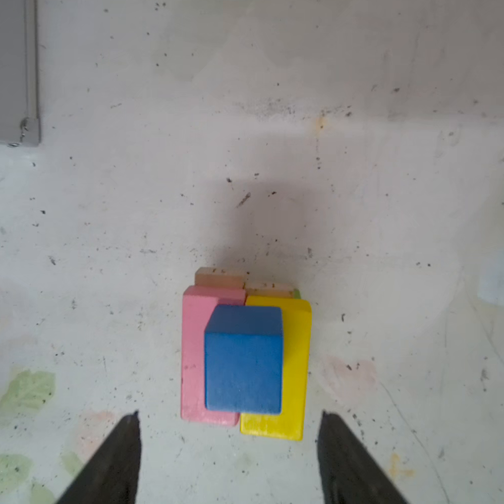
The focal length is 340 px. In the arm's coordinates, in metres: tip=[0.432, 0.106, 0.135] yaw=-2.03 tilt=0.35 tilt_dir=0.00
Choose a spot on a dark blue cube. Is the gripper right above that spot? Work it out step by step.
Dark blue cube: at (243, 370)
Spot straight below the gripper: (239, 374)
Error right in the image: about 0.001 m
Error up in the image: about 0.002 m
Image right, in the arm's axes = (cos(yaw), sin(yaw)) = (cos(-2.03), sin(-2.03)) = (-0.443, -0.896)
Image up, in the arm's axes = (-sin(yaw), cos(yaw)) = (0.896, -0.443)
Move = error right * image right + error up * image up = 0.001 * (-0.443, -0.896) + 0.002 * (0.896, -0.443) = (0.001, -0.002) m
New position = tip + move = (0.432, 0.106) + (0.001, -0.002) = (0.433, 0.104) m
Length of the move = sqrt(0.001^2 + (-0.002)^2) = 0.002 m
Lined up (within 0.02 m)? 0.002 < 0.02, so yes
